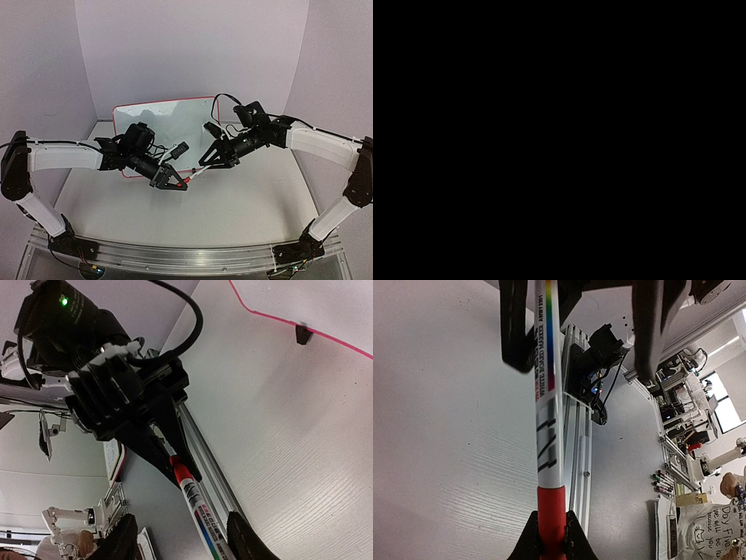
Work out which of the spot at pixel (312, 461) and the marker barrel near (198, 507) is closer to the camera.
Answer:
the marker barrel near (198, 507)
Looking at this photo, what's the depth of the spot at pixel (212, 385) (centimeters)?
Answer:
around 44.2 centimetres
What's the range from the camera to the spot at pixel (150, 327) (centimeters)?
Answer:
around 62.2 centimetres
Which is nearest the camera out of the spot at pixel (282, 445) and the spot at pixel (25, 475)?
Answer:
the spot at pixel (282, 445)
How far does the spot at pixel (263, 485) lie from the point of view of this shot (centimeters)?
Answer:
around 30.9 centimetres
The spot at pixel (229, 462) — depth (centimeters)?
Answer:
around 37.8 centimetres
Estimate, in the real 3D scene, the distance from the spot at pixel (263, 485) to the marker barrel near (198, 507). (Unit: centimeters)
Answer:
around 24.4 centimetres
